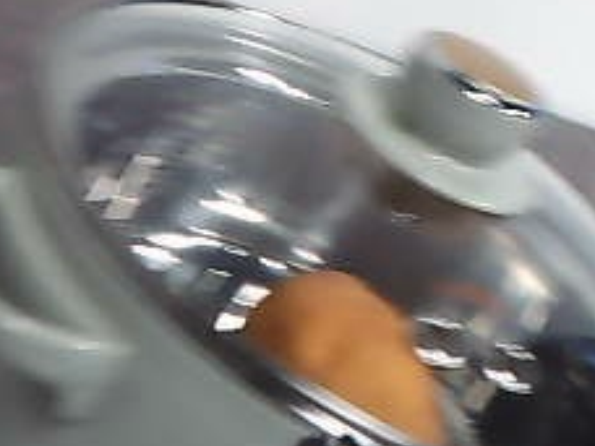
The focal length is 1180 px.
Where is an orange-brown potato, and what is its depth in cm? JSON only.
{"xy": [327, 327], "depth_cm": 38.2}
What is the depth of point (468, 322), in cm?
46.6
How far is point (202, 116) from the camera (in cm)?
43.4
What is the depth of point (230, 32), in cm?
43.4
